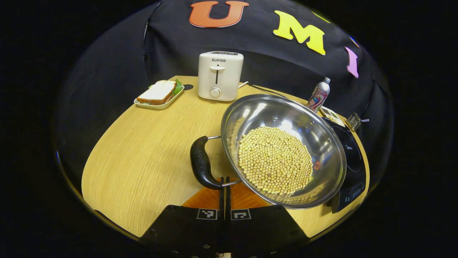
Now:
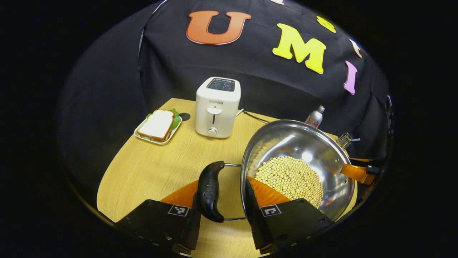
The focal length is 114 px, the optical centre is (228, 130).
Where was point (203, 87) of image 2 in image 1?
[206, 53]
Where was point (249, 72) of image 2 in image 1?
[252, 50]
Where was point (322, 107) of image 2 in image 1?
[327, 78]
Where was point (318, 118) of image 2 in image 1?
[325, 88]
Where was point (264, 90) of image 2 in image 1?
[268, 67]
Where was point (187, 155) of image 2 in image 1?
[186, 116]
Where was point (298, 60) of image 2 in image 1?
[299, 41]
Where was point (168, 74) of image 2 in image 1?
[172, 55]
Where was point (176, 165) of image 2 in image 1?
[173, 126]
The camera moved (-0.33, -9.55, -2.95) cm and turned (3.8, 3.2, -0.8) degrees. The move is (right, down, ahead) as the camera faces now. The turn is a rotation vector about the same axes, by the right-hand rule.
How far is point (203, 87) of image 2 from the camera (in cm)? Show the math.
Same point in image 1: (206, 53)
Lens distortion: too large to triangulate
Estimated depth: about 28.4 cm
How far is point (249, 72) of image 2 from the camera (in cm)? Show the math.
Same point in image 1: (252, 50)
Lens distortion: too large to triangulate
Estimated depth: about 48.2 cm
